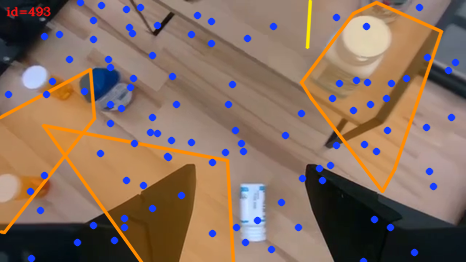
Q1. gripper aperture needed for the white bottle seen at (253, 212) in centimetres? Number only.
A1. 3.6

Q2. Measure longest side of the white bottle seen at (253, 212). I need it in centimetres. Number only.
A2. 8.2

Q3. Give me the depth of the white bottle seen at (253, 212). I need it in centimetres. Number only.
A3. 34.6

